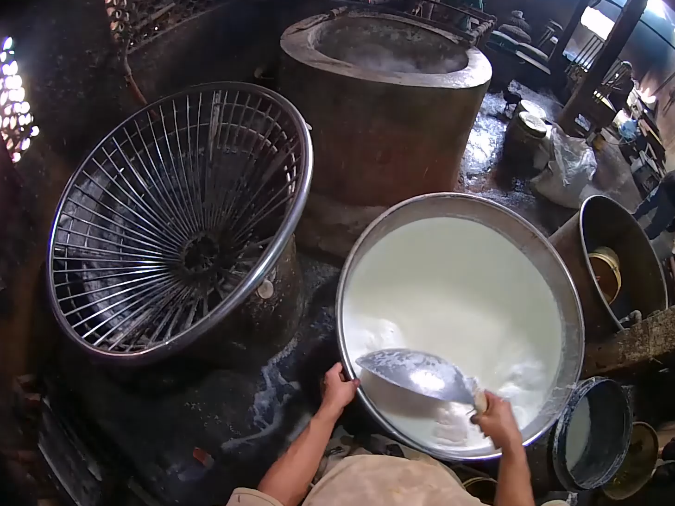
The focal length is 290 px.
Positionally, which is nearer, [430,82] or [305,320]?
[430,82]

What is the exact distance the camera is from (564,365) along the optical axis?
2.055 ft

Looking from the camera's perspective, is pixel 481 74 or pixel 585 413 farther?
pixel 481 74

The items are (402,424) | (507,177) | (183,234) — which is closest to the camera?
(402,424)

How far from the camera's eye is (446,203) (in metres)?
0.833

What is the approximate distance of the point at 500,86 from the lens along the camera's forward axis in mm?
2483

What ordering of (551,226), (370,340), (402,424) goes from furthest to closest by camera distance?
(551,226)
(370,340)
(402,424)

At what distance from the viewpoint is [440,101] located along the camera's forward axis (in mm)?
974

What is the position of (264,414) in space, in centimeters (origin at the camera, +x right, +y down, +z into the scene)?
(-37.5, 75.5, 117.2)

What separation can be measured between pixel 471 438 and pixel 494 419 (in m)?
0.280

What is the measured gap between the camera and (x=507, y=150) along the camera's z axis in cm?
197.2

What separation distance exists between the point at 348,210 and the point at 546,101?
146.14 inches

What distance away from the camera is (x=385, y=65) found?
3.530 feet

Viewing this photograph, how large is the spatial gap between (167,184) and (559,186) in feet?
8.245

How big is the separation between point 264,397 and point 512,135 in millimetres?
2613

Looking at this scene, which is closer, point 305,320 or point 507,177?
point 305,320

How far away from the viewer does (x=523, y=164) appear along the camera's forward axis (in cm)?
190.1

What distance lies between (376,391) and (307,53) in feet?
4.204

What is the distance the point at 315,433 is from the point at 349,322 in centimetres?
36.2

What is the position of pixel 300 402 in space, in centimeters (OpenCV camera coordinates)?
(-19.3, 68.5, 118.7)

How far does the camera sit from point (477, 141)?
83.13 inches

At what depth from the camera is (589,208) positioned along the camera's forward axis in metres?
1.786

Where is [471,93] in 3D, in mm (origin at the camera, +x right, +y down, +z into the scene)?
(562, -716, 1019)
